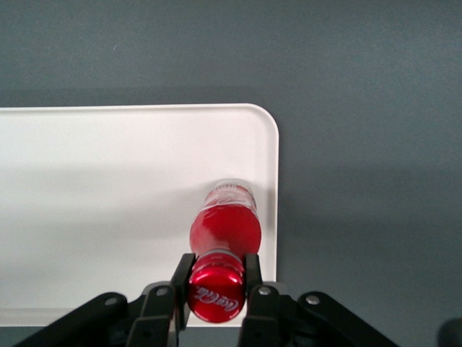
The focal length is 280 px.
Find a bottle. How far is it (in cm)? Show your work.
Location: (225, 233)
Edge pixels: (191, 249), (257, 252)
Apparent span = sqrt((257 - 191)^2 + (252 - 249)^2) = 66 px
Physical span: about 3.9 cm
Depth = focal length * physical span / apparent span = 280 * 3.9 / 66 = 16.5 cm
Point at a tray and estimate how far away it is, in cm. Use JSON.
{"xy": [105, 186], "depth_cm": 29.4}
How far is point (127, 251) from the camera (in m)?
0.309
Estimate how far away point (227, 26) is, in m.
0.263
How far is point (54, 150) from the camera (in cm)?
28.5
